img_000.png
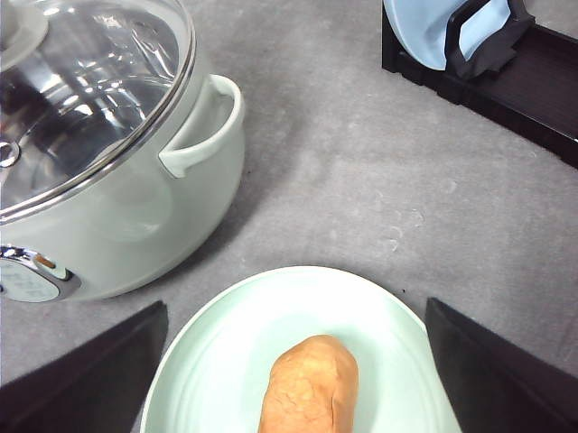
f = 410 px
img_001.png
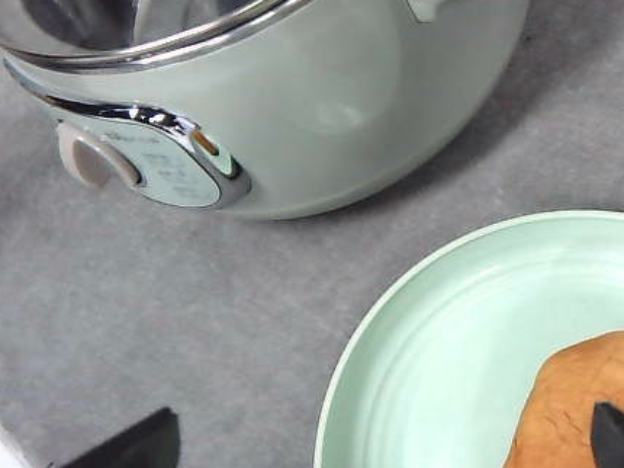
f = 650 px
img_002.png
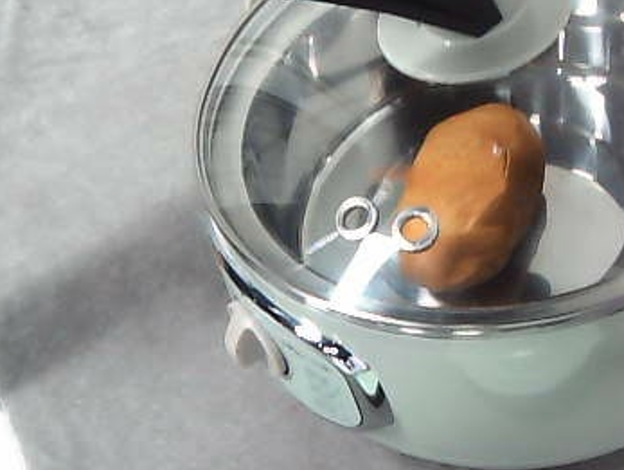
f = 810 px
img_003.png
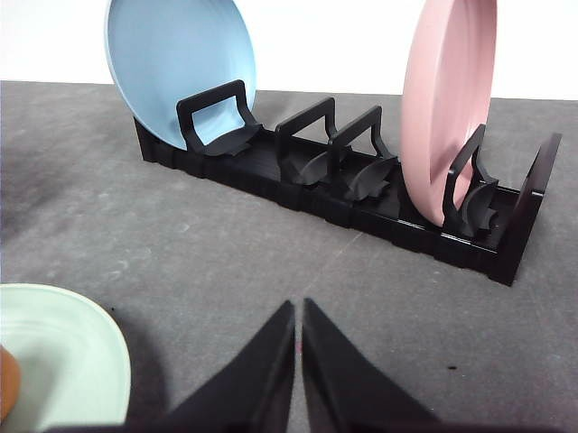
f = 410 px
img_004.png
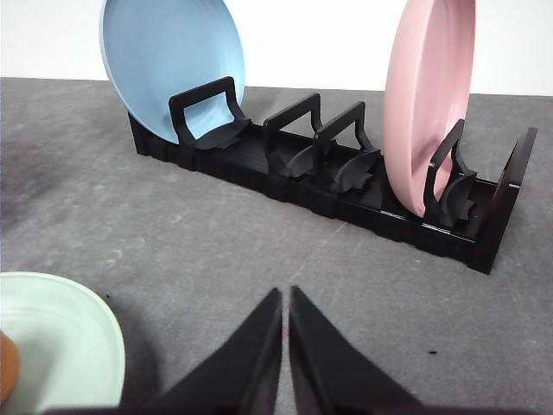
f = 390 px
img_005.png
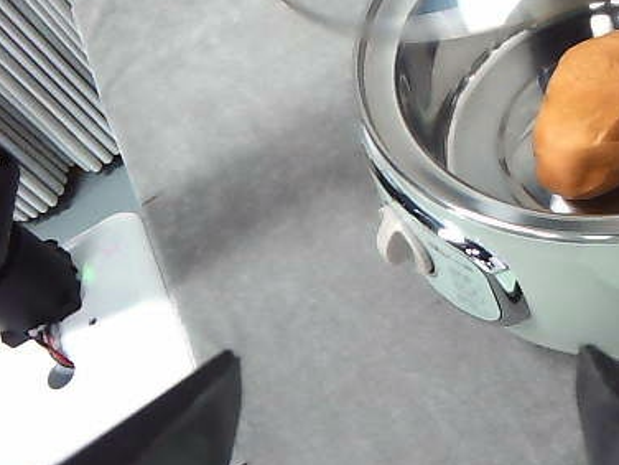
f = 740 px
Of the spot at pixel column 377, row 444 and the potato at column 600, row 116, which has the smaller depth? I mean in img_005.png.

Measured from the camera, the closer of the spot at pixel column 377, row 444 and the potato at column 600, row 116 is the potato at column 600, row 116.

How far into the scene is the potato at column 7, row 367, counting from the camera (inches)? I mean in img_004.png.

The z-distance from the camera to the potato at column 7, row 367 is 8.2 in.

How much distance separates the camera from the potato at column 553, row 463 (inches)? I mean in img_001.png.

The estimated depth of the potato at column 553, row 463 from the camera is 7.9 in.

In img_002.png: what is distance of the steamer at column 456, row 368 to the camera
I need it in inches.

The distance between the camera and the steamer at column 456, row 368 comes out to 11.3 in.

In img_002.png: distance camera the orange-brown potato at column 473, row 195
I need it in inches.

From the look of it, the orange-brown potato at column 473, row 195 is 13.7 in from the camera.

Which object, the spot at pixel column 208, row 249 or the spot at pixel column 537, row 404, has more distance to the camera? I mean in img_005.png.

Checking the spot at pixel column 208, row 249 against the spot at pixel column 537, row 404, the farther from the camera turns out to be the spot at pixel column 208, row 249.

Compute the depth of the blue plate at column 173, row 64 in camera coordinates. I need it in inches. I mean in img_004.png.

In camera coordinates, the blue plate at column 173, row 64 has a depth of 18.2 in.

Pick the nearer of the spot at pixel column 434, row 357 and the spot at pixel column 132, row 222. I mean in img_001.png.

Weighing the spot at pixel column 434, row 357 against the spot at pixel column 132, row 222 for camera distance, the nearer is the spot at pixel column 434, row 357.

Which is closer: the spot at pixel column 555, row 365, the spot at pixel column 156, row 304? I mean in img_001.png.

Out of the spot at pixel column 555, row 365 and the spot at pixel column 156, row 304, closest to the camera is the spot at pixel column 555, row 365.

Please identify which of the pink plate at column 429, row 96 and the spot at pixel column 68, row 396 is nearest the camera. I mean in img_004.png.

Of the pink plate at column 429, row 96 and the spot at pixel column 68, row 396, the camera is closer to the spot at pixel column 68, row 396.

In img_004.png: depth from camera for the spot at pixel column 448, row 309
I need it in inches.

The camera is separated from the spot at pixel column 448, row 309 by 10.8 in.

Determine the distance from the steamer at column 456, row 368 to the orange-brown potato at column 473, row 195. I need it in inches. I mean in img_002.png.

A straight line from the steamer at column 456, row 368 to the orange-brown potato at column 473, row 195 would be 3.5 in long.

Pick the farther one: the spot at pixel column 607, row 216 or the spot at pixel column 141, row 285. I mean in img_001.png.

Out of the spot at pixel column 607, row 216 and the spot at pixel column 141, row 285, the one further from the camera is the spot at pixel column 141, row 285.

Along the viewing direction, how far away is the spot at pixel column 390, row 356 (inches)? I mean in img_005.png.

The distance from the camera to the spot at pixel column 390, row 356 is 16.6 in.

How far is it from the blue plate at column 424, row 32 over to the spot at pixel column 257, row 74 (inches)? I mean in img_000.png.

The distance of the blue plate at column 424, row 32 from the spot at pixel column 257, row 74 is about 7.1 in.

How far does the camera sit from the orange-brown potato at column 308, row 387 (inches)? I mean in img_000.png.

Looking through the camera, the orange-brown potato at column 308, row 387 is about 8.9 in away.

